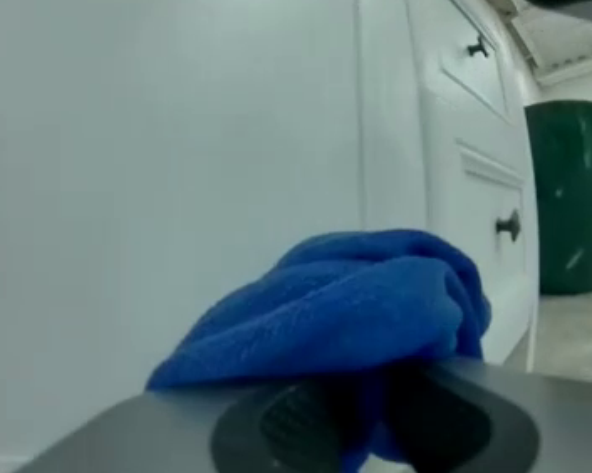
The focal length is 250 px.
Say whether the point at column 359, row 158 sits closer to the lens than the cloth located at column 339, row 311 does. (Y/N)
N
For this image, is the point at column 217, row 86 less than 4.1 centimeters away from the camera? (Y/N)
N
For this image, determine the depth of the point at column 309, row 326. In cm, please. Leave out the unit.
7.4
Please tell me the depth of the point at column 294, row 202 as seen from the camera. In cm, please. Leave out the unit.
10.5
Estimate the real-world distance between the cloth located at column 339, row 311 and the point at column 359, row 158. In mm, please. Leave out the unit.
80
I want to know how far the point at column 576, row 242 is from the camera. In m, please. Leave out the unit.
0.487
